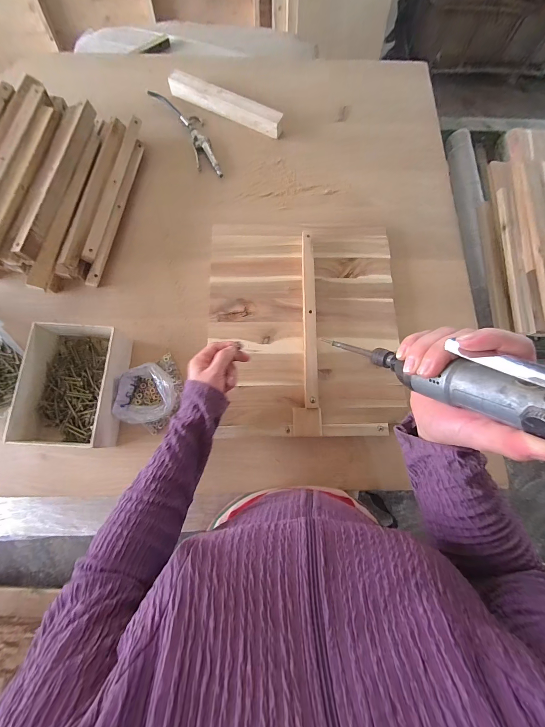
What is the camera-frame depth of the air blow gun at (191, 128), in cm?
64.6
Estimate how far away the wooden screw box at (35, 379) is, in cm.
48.4
